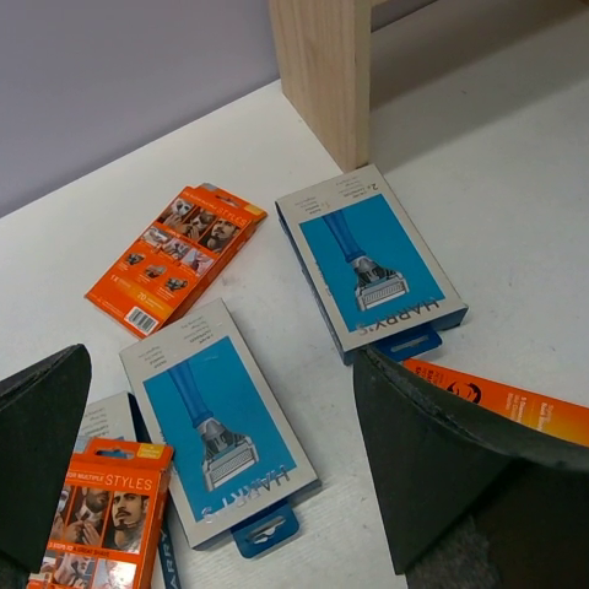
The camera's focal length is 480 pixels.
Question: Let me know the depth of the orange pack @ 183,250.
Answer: 51.3 centimeters

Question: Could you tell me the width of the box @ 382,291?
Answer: 11.4 centimeters

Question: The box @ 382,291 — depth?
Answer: 43.4 centimeters

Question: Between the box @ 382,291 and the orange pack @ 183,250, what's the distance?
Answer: 20.8 centimeters

